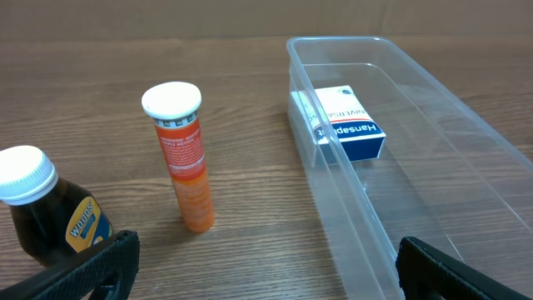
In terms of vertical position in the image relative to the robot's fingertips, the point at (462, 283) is further down.
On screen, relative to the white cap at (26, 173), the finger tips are lower.
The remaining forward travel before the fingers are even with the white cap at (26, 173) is 2.1 in.
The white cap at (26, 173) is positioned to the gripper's left.
